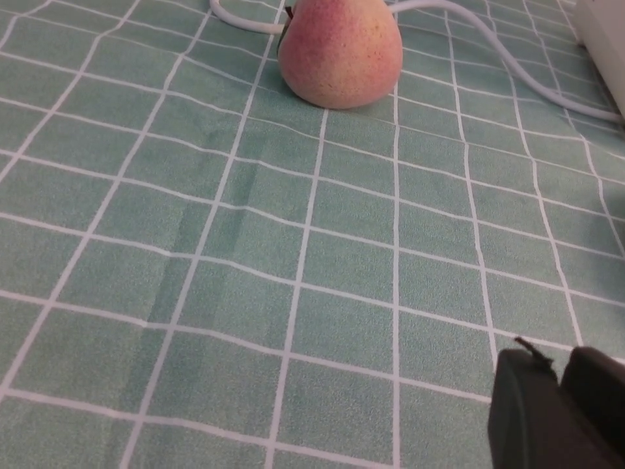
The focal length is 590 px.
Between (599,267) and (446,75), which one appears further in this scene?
(446,75)

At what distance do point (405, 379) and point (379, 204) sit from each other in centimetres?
10.9

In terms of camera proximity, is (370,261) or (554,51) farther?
(554,51)

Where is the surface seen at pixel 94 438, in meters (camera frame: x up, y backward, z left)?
(-0.065, -0.189, 0.070)

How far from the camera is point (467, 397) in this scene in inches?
9.61

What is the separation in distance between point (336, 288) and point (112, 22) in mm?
236

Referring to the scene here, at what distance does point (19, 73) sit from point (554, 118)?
0.360 meters

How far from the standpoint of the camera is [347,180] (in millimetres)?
326

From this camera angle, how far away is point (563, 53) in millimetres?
550

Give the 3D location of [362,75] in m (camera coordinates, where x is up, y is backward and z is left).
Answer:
(0.093, -0.345, -0.029)

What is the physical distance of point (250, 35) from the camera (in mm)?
420

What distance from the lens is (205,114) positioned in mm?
334

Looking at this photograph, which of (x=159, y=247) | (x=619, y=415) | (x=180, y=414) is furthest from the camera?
(x=159, y=247)

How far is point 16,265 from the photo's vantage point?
228 mm

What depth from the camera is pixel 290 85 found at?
0.367 meters

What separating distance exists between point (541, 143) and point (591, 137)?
0.171ft

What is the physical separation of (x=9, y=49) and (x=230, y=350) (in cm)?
21.9

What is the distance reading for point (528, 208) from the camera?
35.4 centimetres

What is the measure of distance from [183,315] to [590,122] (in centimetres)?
36.5

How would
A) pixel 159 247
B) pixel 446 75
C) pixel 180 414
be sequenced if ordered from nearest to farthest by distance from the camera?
1. pixel 180 414
2. pixel 159 247
3. pixel 446 75

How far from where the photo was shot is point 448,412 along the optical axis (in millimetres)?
236

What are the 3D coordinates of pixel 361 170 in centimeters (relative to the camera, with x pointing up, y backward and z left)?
(3.7, -33.7, -2.8)

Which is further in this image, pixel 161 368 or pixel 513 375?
pixel 161 368
